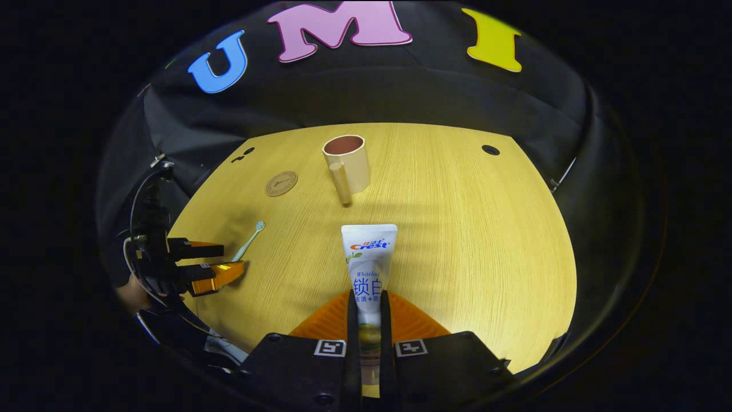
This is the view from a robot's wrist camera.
Question: Give me the depth of point [458, 97]. Answer in millimeters. Roughly is fine.
Answer: Approximately 387 millimetres.

Question: Give me the depth of point [303, 329]. Answer in millimeters. Roughly is fine.
Answer: Approximately 78 millimetres.

Question: Give me the depth of point [252, 128]. Answer in millimeters. Roughly is fine.
Answer: Approximately 615 millimetres.

Question: Give me the depth of point [314, 306]. Answer in millimeters. Roughly is fine.
Answer: Approximately 226 millimetres.

Question: Give me the depth of point [514, 145]. Answer in millimeters. Roughly is fine.
Answer: Approximately 421 millimetres.

Question: Give me the depth of point [217, 252]. Answer in millimeters. Roughly is fine.
Answer: Approximately 251 millimetres.

Question: camera to point [406, 326] distance pls
Answer in millimeters. Roughly is fine.
Answer: About 84 millimetres from the camera.

Question: Point [514, 145] and point [217, 252]: distance? Answer in millimeters. Roughly is fine.
Answer: Straight line: 855 millimetres.

